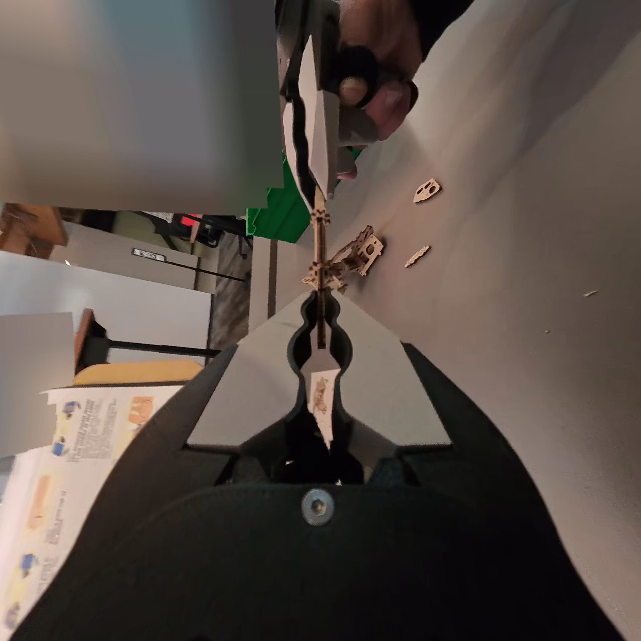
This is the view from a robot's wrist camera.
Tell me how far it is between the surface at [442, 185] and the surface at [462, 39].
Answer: They're about 16.1 centimeters apart.
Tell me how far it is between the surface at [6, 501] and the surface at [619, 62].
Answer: They're about 76.3 centimeters apart.
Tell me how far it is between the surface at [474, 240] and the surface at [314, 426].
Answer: They're about 30.5 centimeters apart.
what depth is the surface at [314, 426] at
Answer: I'd say 38.7 centimeters.
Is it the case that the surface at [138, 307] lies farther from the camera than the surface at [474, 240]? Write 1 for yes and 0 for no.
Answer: 1
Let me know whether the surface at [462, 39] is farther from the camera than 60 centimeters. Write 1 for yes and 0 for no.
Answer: 0
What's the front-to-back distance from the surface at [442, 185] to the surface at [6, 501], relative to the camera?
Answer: Something like 8.3 centimeters.
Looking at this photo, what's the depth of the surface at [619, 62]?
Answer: Roughly 17.5 centimeters.
